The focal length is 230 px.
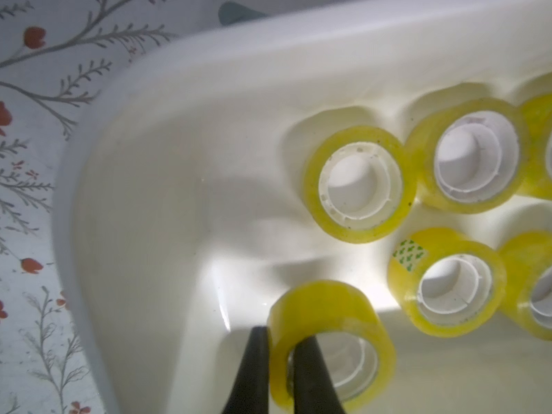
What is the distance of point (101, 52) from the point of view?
11.0cm

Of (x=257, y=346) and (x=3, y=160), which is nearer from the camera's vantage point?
(x=257, y=346)

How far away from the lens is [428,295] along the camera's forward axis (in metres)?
0.127

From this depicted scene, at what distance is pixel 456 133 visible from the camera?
0.337 feet

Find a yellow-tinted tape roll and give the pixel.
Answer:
(328, 311)

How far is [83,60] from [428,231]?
0.610ft

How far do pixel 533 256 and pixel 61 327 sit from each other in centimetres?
25.9

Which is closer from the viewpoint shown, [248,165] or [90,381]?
[248,165]

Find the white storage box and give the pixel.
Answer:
(163,143)

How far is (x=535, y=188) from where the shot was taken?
0.332 ft

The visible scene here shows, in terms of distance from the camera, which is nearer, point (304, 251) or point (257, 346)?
point (257, 346)

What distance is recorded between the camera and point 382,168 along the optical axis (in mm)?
108

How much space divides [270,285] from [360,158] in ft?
0.258

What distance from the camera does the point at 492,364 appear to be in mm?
126

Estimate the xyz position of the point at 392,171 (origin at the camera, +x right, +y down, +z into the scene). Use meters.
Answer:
(0.052, -0.015, 0.102)

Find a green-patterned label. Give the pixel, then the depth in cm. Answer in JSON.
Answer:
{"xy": [410, 254], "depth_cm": 11.4}

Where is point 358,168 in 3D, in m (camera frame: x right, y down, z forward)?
(0.041, -0.018, 0.115)

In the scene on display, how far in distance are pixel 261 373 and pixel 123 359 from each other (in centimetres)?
4.5

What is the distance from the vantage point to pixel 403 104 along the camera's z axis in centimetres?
10.5

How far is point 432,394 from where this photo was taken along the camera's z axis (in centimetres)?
12.0
